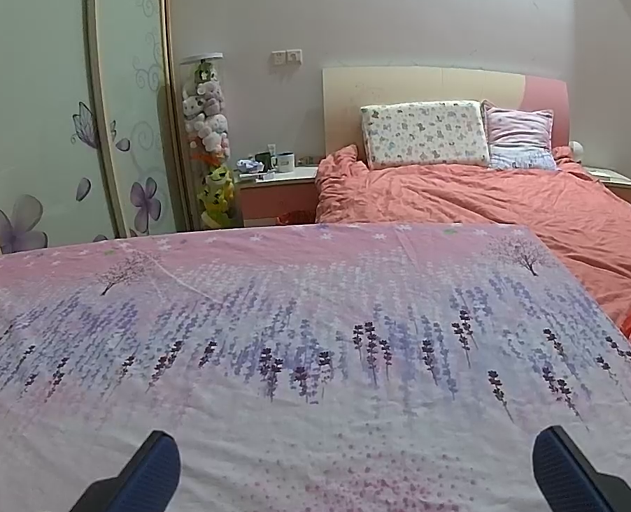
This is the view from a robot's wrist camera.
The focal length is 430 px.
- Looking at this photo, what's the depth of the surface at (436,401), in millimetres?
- 305 millimetres.
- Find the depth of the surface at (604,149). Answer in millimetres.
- 2358 millimetres.
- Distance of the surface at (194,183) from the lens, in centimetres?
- 256 centimetres.
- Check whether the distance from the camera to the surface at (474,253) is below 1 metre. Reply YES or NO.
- YES.
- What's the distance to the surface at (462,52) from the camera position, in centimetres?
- 221 centimetres.
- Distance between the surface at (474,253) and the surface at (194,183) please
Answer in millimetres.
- 2269 millimetres.
